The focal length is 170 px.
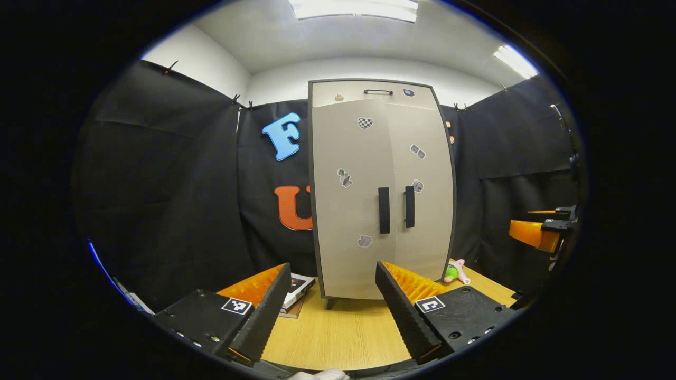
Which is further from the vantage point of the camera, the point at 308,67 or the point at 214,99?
the point at 308,67

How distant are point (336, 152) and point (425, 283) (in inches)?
18.85

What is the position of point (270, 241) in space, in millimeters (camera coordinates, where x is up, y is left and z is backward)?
(-401, 464, -1082)

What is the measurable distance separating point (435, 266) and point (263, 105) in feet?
5.324

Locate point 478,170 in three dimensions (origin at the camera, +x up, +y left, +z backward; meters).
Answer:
(0.200, -1.149, -0.995)

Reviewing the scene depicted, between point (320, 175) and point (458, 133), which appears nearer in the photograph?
point (320, 175)

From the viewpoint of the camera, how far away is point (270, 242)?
1.082 m

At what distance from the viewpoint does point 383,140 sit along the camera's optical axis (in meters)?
0.470

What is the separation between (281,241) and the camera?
1.085 metres

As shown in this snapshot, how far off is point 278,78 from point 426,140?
2.123 metres

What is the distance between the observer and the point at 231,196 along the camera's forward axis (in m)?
0.976

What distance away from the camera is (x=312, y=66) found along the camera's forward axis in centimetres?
163.1

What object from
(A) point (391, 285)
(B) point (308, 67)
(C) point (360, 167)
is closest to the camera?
(A) point (391, 285)

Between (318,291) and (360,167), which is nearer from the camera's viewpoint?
(360,167)

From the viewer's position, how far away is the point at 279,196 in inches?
43.14

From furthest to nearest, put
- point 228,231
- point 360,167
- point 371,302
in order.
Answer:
point 228,231 > point 371,302 > point 360,167

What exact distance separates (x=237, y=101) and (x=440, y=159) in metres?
1.459

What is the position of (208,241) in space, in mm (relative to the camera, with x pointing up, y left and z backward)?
(-322, 734, -726)

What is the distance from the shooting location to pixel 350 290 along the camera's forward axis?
1.740ft

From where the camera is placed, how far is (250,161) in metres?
1.094

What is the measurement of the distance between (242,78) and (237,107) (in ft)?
3.755

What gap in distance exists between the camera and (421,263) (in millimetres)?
537

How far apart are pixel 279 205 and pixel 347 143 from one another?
774 mm
